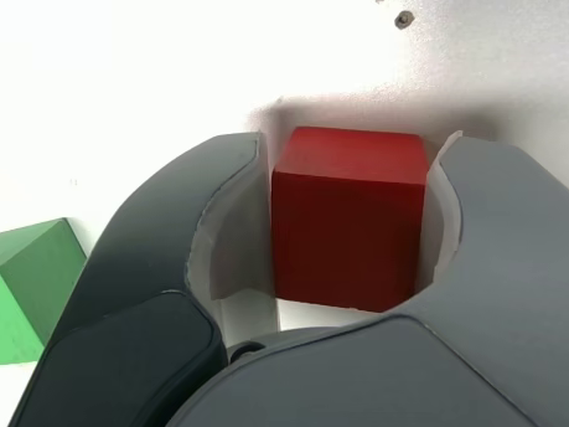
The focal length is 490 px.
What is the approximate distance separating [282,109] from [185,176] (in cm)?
6.6

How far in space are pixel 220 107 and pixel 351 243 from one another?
0.070m

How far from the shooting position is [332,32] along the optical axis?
14.2 cm

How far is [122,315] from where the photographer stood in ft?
0.237

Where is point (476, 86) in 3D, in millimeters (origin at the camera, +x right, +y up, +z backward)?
(56, 37, -141)

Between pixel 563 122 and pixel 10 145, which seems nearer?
pixel 563 122

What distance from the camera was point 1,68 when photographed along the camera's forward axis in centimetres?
17.1

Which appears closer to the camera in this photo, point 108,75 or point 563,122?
point 563,122

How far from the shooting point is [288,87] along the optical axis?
15.2 centimetres

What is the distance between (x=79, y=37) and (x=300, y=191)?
0.100 metres

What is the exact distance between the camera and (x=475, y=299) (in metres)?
0.067

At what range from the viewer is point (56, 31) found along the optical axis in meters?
0.160

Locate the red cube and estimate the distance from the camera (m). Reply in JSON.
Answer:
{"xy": [348, 237], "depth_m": 0.121}

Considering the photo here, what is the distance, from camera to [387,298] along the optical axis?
0.126 meters

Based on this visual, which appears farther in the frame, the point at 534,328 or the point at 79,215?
the point at 79,215

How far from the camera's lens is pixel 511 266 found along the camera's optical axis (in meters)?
0.071

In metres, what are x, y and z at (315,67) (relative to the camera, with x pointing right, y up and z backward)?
(0.010, 0.045, -0.148)

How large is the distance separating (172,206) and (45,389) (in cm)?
3.8
